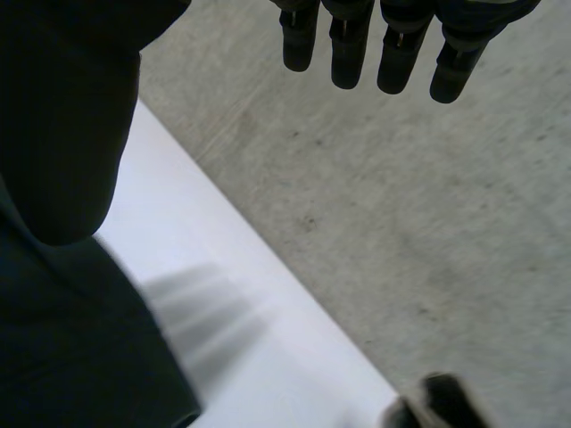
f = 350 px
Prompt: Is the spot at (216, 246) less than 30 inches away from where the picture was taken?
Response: yes

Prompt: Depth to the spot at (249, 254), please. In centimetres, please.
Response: 47.2 centimetres or so.

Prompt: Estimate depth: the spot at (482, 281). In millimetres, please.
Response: 463 millimetres, roughly.

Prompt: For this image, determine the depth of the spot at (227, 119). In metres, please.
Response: Estimated at 0.573 metres.

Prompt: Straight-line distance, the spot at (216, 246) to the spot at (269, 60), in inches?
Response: About 12.4 inches, straight-line.

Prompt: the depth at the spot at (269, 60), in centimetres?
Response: Depth: 54.8 centimetres.

